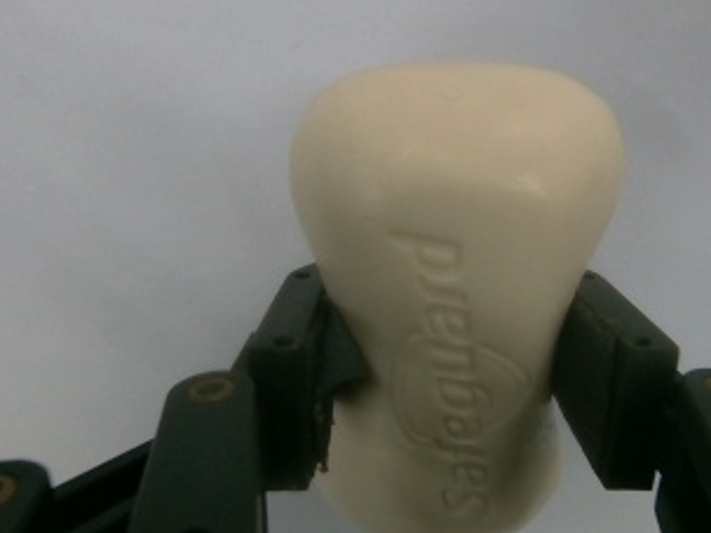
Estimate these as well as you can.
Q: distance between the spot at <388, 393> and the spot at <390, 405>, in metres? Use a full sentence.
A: The 3D distance between the spot at <388, 393> and the spot at <390, 405> comes to 0.002 metres.
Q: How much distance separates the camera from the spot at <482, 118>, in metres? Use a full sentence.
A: The distance between the camera and the spot at <482, 118> comes out to 0.071 metres.
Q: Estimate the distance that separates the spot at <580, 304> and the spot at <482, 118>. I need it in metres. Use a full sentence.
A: From the spot at <580, 304> to the spot at <482, 118> it is 0.035 metres.
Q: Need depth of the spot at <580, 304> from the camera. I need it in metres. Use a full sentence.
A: Along the camera's viewing axis, the spot at <580, 304> is 0.081 metres out.
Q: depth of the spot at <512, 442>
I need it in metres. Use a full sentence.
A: Judging by eye, the spot at <512, 442> is 0.081 metres from the camera.
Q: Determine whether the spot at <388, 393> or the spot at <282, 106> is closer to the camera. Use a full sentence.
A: Between the spot at <388, 393> and the spot at <282, 106>, the one closer to the camera is the spot at <388, 393>.
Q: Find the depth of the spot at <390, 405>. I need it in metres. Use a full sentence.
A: In camera coordinates, the spot at <390, 405> has a depth of 0.081 metres.
